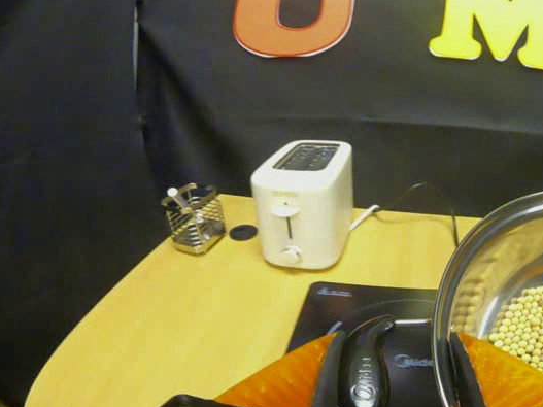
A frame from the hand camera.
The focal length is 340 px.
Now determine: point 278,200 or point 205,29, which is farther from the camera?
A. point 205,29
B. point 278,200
A
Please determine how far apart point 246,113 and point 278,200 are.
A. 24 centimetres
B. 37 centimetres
B
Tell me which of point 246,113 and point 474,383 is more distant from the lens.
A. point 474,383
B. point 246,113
B
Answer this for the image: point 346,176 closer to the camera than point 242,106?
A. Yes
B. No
A
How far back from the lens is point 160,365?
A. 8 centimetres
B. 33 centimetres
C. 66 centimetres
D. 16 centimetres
B
